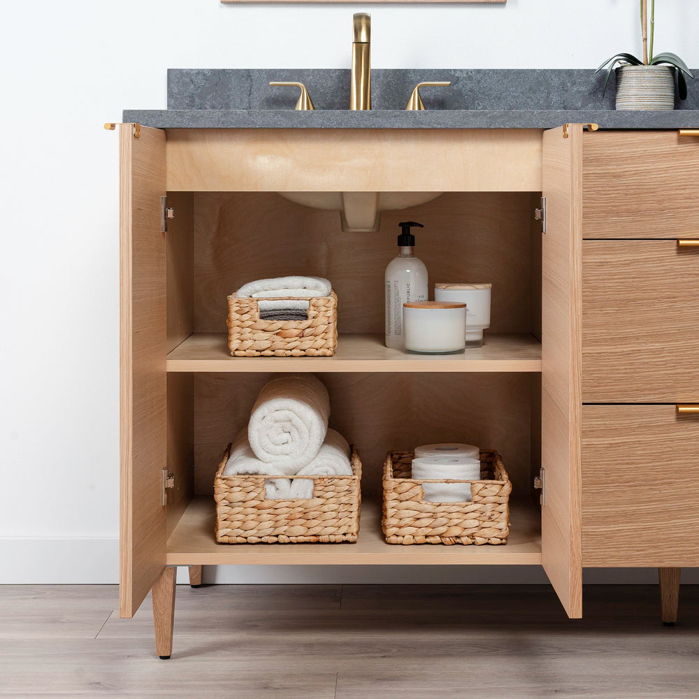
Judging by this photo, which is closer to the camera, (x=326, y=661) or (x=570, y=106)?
(x=326, y=661)

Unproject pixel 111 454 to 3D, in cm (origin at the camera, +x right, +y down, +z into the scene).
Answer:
(-51, 23, 171)

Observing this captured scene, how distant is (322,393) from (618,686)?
28.2 inches

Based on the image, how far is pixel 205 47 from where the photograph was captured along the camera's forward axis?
1.64 metres

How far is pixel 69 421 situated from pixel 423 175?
37.6 inches

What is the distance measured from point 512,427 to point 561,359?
0.51 m

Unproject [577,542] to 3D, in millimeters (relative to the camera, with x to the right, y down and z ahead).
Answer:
(333, 282, 1156)

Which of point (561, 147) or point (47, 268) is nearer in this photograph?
point (561, 147)

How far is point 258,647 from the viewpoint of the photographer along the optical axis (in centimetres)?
142

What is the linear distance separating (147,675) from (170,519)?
26cm

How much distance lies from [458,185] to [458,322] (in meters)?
0.24

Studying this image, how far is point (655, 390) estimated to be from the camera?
119 cm

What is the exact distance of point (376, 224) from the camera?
1511mm

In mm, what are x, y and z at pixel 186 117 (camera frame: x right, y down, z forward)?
(-248, -355, 1210)

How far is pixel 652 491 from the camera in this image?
3.92ft

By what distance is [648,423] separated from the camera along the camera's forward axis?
1.19 meters

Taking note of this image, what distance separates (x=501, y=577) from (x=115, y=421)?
90 centimetres

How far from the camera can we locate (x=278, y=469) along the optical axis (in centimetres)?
138

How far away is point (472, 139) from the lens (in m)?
1.24

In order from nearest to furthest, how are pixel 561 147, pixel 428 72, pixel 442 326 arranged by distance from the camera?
pixel 561 147 → pixel 442 326 → pixel 428 72

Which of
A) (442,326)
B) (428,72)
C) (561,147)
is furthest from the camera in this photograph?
(428,72)

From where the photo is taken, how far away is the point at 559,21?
1636mm

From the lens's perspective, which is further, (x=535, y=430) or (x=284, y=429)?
(x=535, y=430)
